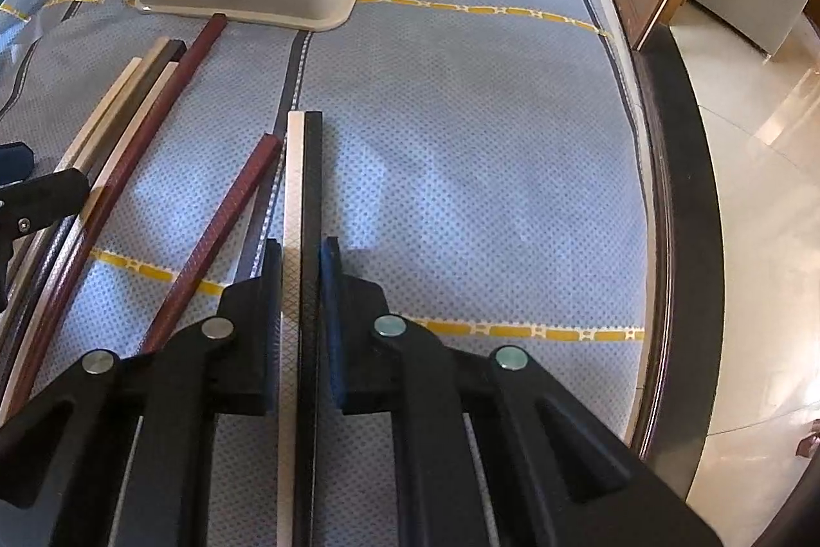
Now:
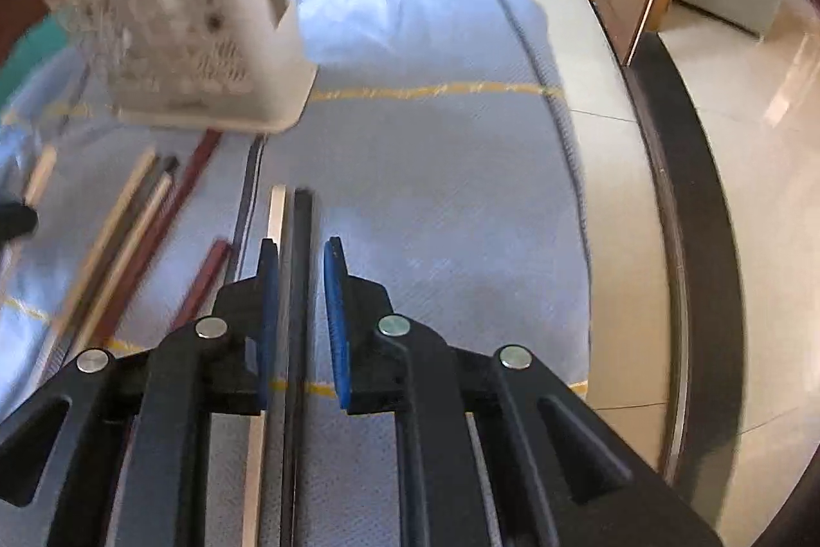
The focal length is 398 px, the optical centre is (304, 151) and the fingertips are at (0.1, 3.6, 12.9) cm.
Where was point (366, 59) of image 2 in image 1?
out of view
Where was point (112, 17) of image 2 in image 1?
out of view
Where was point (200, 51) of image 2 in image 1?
out of view
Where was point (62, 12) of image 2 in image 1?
out of view
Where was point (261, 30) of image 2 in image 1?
out of view
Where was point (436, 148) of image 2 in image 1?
[498, 64]
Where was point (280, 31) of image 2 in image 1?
out of view
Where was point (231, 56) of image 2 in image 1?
out of view
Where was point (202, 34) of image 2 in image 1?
out of view
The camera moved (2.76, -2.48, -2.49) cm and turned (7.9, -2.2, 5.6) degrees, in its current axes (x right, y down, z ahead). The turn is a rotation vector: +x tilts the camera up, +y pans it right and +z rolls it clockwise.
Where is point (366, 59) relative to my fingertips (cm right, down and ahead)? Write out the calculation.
Match in image 1: out of view, so can't triangulate
Depth ≈ 24.9 cm
Right of the camera ≈ 4.0 cm
Down from the camera ≈ -5.9 cm
Offset = (right, down, depth) - fingertips = (4.0, -5.9, 24.9) - (0.1, 3.6, 12.9) = (3.9, -9.5, 12.0) cm
Between the fingers? no
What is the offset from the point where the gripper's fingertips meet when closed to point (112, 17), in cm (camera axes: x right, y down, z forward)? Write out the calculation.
Match in image 1: out of view, so can't triangulate
Depth ≈ 18.5 cm
Right of the camera ≈ -10.1 cm
Down from the camera ≈ -7.1 cm
Offset = (right, down, depth) - fingertips = (-10.1, -7.1, 18.5) - (0.1, 3.6, 12.9) = (-10.2, -10.7, 5.6) cm
Between the fingers? no
